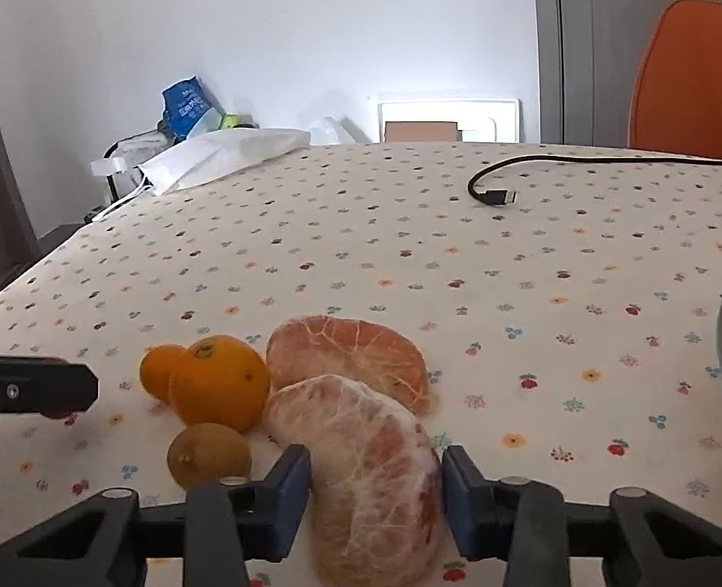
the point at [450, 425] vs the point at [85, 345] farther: The point at [85, 345].
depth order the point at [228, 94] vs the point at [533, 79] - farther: The point at [228, 94].
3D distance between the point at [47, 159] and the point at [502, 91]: 7 ft.
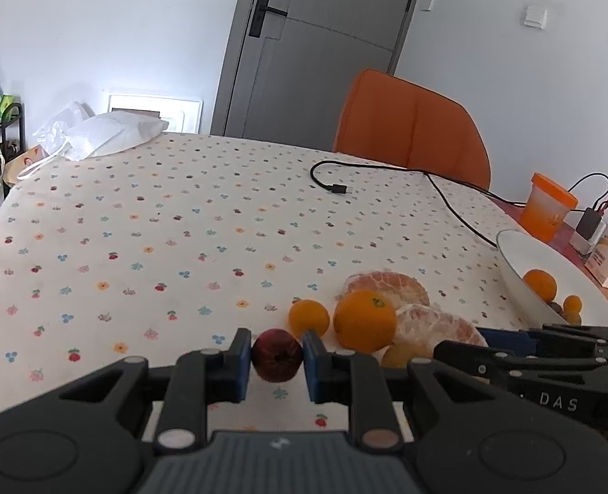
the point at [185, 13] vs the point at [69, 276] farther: The point at [185, 13].
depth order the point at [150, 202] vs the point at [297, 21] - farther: The point at [297, 21].
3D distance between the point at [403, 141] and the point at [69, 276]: 3 ft.
